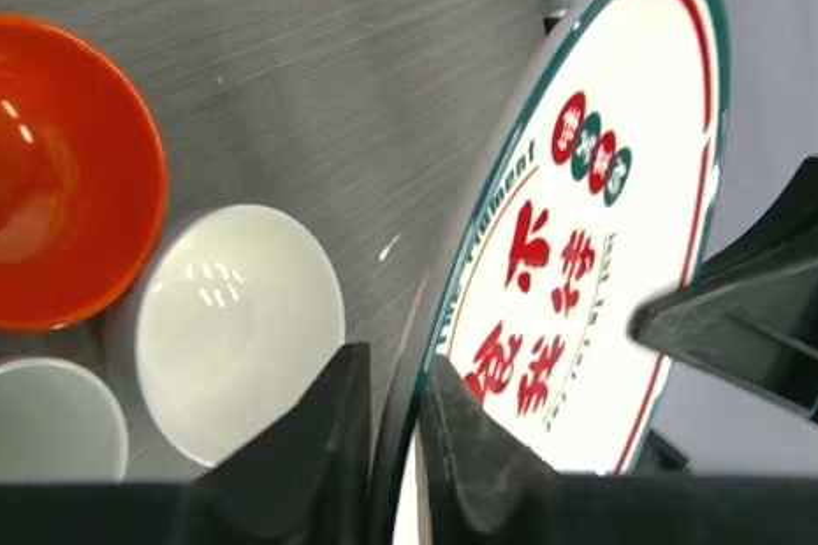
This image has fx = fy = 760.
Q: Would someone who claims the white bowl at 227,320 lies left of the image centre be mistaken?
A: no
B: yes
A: A: no
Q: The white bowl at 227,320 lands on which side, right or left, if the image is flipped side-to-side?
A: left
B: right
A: B: right
